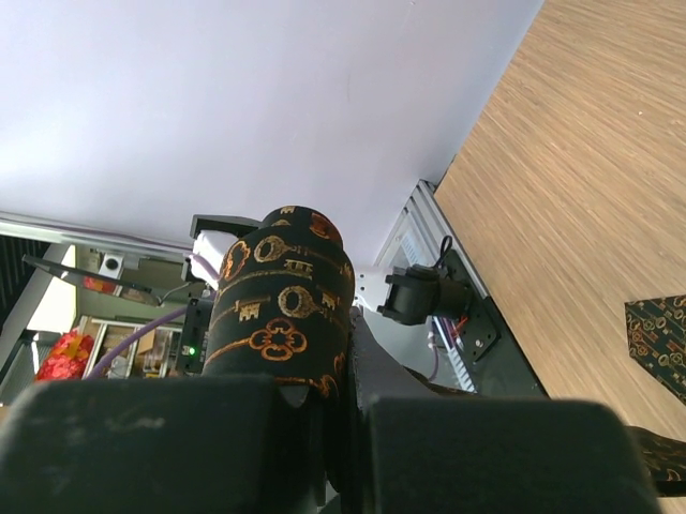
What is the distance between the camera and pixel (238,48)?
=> 0.673 meters.
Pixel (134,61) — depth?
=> 0.663 meters.
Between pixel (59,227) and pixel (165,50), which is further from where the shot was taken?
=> Pixel (59,227).
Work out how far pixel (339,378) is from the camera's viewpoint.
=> 0.092 meters.
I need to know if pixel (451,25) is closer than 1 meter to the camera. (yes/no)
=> Yes.
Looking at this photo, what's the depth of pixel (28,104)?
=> 0.681 meters.
